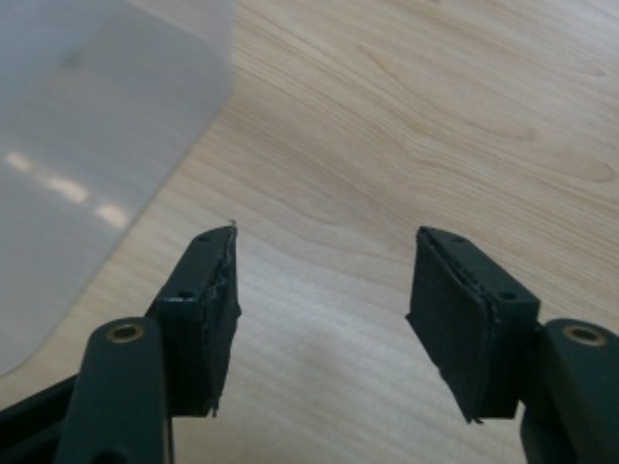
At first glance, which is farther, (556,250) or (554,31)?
(554,31)

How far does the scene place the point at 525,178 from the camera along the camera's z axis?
20.3 cm

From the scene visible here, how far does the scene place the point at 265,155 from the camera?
0.607ft

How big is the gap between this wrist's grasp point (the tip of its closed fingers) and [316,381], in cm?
6.2

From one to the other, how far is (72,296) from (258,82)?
0.124 metres

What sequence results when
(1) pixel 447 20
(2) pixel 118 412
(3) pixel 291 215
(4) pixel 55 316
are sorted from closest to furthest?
(2) pixel 118 412 → (4) pixel 55 316 → (3) pixel 291 215 → (1) pixel 447 20

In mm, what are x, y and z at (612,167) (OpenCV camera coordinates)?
(150, -32, 215)

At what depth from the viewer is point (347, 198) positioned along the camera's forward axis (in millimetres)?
184

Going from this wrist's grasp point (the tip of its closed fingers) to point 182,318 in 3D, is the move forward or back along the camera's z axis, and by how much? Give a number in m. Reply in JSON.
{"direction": "back", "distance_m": 0.042}

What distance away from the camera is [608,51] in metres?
0.246

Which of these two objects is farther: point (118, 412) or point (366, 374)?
point (366, 374)

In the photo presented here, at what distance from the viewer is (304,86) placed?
20.2cm

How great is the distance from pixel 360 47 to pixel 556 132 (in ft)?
0.354

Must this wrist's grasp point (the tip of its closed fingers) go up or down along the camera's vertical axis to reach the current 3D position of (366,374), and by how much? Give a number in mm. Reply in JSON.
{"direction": "down", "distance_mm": 45}

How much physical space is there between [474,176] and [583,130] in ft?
0.236

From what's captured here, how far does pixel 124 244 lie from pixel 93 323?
1.25 inches

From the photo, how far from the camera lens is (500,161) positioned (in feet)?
0.671

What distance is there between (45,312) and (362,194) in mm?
133

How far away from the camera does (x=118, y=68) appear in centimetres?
19.0

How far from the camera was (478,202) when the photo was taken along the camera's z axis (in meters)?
0.194

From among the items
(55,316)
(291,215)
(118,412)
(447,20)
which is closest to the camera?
(118,412)

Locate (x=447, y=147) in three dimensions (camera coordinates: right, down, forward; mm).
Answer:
(65, -40, 202)

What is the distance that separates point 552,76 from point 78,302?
25.6 centimetres

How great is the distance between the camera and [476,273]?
0.082m

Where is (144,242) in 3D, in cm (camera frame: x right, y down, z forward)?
(-6.5, 0.4, 16.2)

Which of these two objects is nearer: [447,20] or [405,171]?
[405,171]

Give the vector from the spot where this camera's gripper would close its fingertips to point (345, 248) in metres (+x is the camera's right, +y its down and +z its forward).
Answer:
(0.011, -0.002, 0.062)
